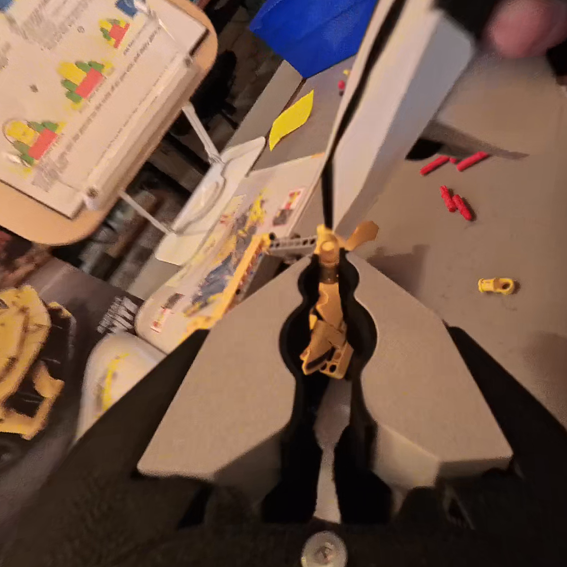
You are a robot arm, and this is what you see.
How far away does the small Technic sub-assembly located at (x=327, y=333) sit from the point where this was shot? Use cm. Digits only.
20.9

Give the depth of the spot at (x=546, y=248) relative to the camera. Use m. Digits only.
0.171

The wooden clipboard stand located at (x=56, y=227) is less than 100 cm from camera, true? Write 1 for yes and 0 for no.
1

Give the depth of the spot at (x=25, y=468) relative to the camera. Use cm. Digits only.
46.1

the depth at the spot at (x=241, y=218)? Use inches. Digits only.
18.7

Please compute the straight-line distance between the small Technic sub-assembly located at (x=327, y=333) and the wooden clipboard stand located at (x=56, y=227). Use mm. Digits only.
376

